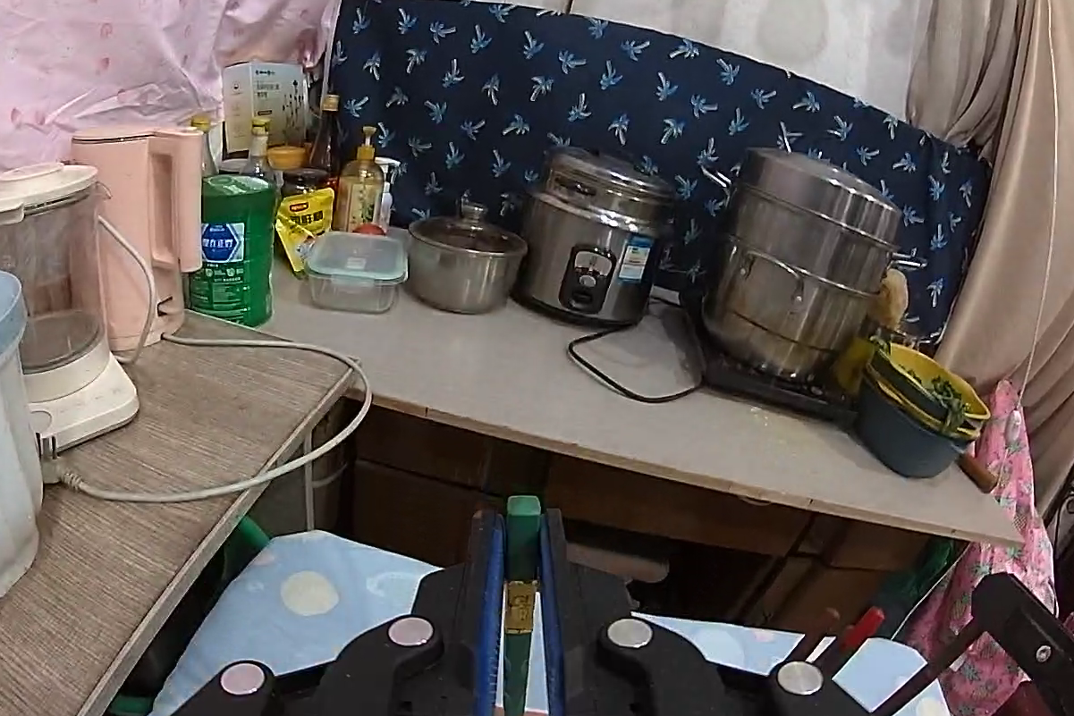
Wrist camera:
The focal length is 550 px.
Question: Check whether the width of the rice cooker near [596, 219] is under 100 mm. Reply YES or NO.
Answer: NO.

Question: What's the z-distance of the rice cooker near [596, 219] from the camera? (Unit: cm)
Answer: 79.3 cm.

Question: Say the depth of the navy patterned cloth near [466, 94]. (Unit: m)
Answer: 0.990 m.

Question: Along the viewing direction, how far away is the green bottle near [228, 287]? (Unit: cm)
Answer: 60.6 cm.

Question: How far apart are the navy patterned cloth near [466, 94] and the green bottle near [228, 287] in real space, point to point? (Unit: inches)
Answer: 25.5 in.

